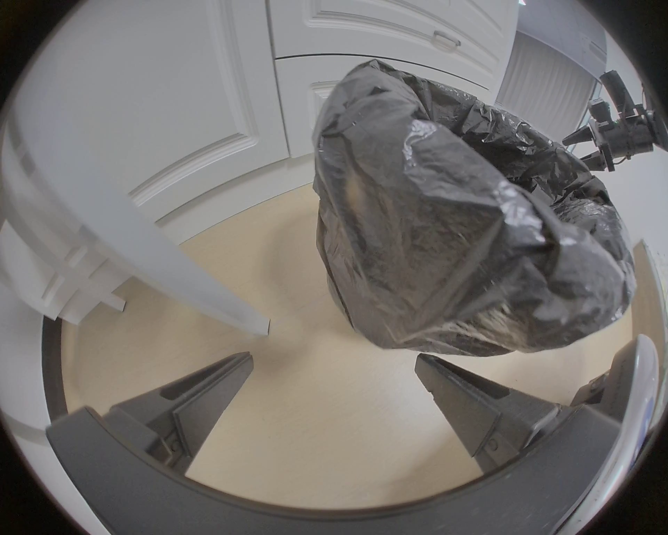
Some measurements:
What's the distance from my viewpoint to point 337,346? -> 23.7cm
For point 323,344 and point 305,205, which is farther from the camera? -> Point 305,205
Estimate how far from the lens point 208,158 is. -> 23.2cm
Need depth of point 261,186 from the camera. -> 33.9cm
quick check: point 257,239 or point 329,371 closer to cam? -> Point 329,371
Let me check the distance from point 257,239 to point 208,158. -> 17.0cm
